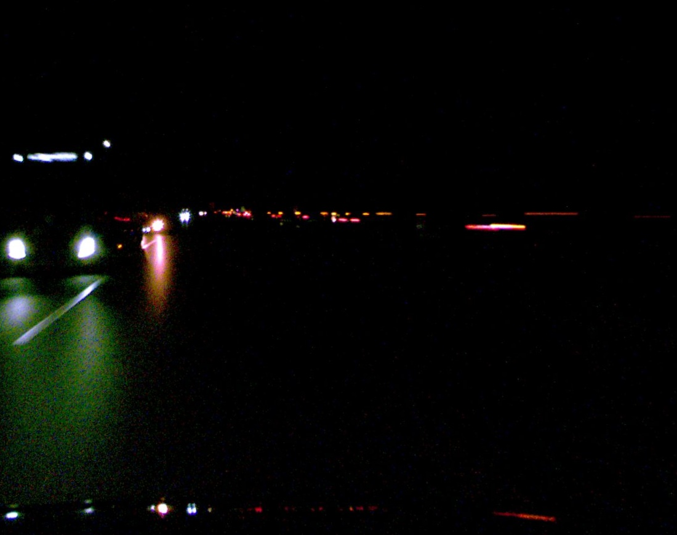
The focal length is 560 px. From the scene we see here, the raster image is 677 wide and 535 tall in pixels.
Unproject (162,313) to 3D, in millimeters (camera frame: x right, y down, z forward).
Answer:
(-2832, 771, 8796)

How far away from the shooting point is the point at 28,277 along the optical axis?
1371 centimetres

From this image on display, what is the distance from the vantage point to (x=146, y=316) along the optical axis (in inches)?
341

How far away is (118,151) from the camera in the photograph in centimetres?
1775

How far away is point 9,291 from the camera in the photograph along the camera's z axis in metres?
11.3

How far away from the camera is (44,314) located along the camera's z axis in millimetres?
8759

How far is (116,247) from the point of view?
16.6 metres

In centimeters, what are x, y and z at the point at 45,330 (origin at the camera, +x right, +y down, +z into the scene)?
(-422, 95, 749)

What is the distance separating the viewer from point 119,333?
7435 mm

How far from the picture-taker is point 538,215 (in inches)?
1874

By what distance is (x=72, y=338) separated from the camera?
23.2 ft
